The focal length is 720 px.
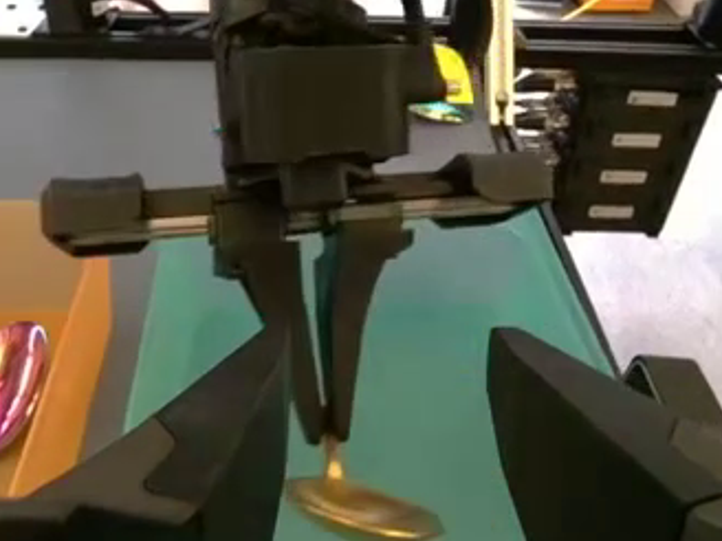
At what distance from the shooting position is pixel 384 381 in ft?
1.170

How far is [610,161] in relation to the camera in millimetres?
701

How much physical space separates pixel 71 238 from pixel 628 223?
641 mm

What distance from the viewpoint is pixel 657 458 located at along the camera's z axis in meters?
0.069

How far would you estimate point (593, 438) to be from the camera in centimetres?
7.6

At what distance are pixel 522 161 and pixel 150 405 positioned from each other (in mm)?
203

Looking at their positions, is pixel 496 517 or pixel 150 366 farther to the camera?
pixel 150 366

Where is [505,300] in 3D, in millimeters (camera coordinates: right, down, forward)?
(78, 16, 394)

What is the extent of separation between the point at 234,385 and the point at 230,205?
0.519 feet

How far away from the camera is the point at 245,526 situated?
0.245 feet

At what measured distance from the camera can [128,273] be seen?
1.341ft

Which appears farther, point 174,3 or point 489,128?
point 174,3

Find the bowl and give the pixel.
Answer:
(362,511)

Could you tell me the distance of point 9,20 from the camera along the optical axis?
2.080ft

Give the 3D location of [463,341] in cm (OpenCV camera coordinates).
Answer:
(5.3, 3.7, 38.0)

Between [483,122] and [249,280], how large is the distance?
1.236 ft

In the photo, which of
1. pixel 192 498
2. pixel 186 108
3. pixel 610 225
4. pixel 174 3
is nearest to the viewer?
pixel 192 498

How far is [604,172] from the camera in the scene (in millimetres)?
708
